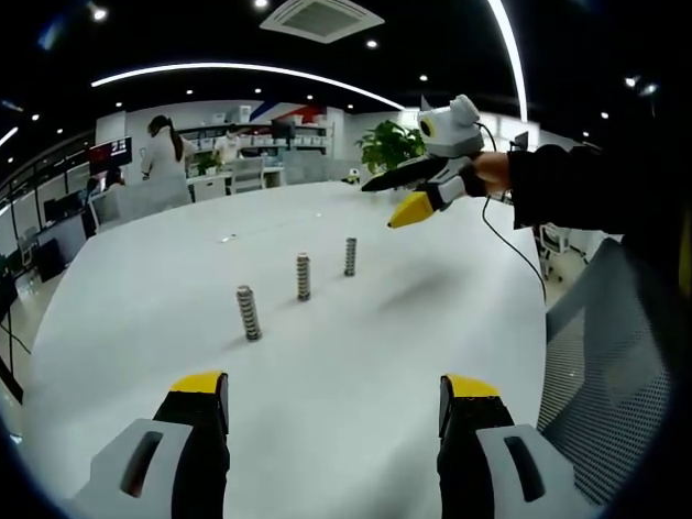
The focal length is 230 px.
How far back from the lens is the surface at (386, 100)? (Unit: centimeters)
494.7 cm.
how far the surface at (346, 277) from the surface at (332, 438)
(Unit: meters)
0.229 m.
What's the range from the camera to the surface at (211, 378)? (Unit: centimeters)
8.6 cm.
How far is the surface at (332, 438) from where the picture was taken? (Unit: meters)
0.125 m.
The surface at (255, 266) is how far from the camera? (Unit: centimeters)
34.8 cm.
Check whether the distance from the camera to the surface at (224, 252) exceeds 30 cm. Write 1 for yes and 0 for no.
1
